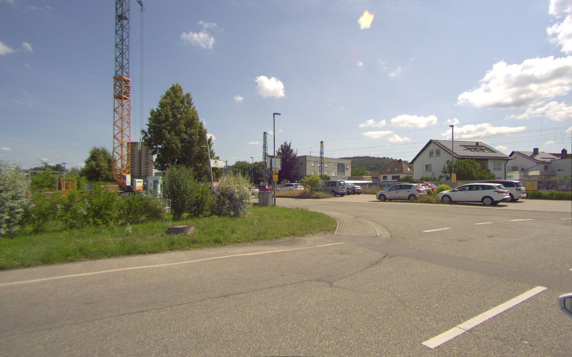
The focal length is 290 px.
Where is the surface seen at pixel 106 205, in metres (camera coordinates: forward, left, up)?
(11.32, 7.02, -0.92)

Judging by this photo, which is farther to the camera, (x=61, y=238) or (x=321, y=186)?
(x=321, y=186)

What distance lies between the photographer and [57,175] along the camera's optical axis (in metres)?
30.6

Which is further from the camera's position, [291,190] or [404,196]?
[291,190]

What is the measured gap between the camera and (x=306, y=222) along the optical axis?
11.7 m

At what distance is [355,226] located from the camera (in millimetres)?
10886

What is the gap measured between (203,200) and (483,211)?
593 inches

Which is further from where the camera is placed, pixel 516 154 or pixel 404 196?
pixel 516 154

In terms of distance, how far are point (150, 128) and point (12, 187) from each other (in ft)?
67.3

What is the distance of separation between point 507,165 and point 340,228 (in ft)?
243

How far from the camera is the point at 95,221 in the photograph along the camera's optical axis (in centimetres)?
1099

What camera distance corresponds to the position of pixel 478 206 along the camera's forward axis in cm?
1882

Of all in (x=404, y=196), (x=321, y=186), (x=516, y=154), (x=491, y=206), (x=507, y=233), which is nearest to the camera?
(x=507, y=233)

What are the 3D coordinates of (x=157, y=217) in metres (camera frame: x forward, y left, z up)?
(12.54, 5.58, -1.52)

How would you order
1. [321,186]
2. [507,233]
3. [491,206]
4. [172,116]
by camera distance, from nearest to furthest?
1. [507,233]
2. [491,206]
3. [172,116]
4. [321,186]

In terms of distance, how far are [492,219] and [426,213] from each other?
3.27 meters

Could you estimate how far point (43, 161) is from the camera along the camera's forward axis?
32.7ft

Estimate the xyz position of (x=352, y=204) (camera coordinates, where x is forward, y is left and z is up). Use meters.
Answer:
(21.79, -4.79, -1.72)

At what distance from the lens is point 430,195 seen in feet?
75.5

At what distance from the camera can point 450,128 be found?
2754 centimetres

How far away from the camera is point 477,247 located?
7235 mm

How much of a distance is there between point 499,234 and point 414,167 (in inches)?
2311

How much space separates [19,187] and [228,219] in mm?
6868
